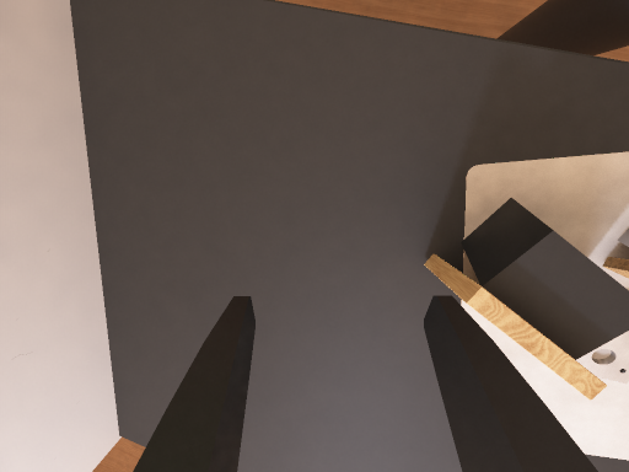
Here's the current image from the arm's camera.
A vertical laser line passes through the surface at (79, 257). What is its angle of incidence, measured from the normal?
90°

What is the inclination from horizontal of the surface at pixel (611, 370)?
1°

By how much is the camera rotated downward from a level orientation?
64°

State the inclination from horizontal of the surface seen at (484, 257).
90°

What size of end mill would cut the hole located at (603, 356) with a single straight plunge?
0.8 in

